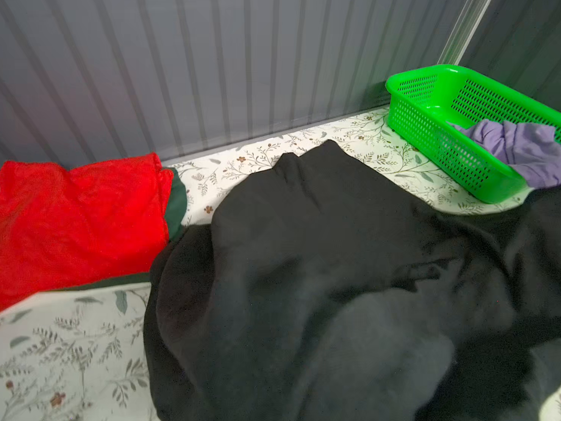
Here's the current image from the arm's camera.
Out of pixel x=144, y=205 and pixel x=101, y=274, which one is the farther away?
Pixel x=144, y=205 is the more distant one.

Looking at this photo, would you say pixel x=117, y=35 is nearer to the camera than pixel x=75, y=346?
No.

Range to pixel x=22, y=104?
About 39.2 centimeters.

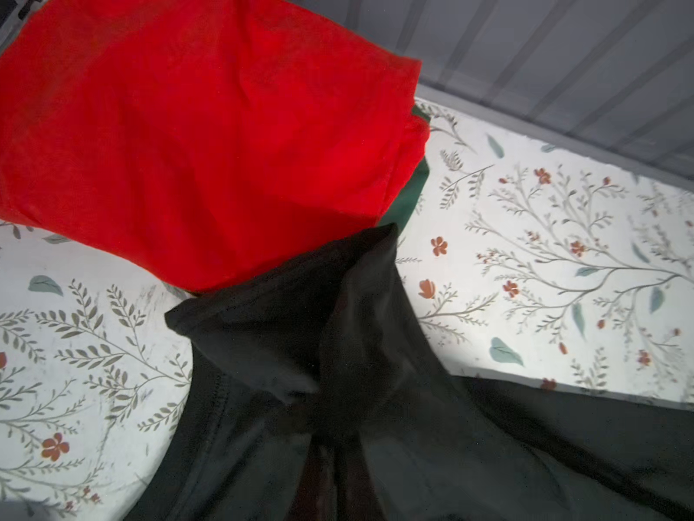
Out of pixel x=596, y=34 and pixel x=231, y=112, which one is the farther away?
Pixel x=596, y=34 is the more distant one.

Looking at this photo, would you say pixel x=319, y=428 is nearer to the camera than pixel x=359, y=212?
Yes.

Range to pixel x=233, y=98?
About 19.1 centimeters.

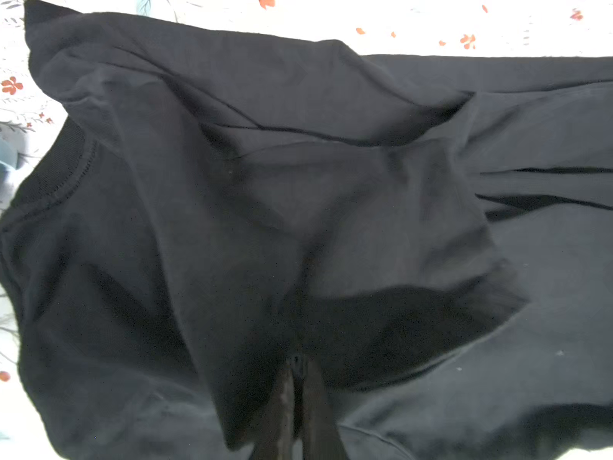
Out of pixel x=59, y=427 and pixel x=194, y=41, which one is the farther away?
Pixel x=194, y=41 is the more distant one.

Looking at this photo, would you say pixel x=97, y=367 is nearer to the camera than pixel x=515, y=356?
Yes.

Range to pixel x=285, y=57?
About 17.3 centimeters.

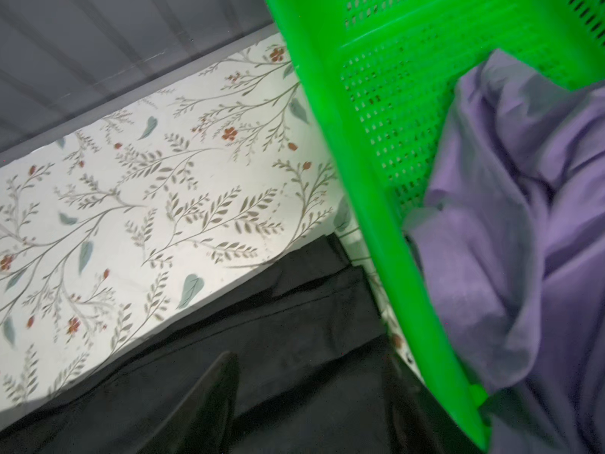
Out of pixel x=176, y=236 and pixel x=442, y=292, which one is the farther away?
Pixel x=176, y=236 is the more distant one.

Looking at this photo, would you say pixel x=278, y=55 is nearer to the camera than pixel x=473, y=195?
No.

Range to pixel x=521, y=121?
About 17.1 centimeters.

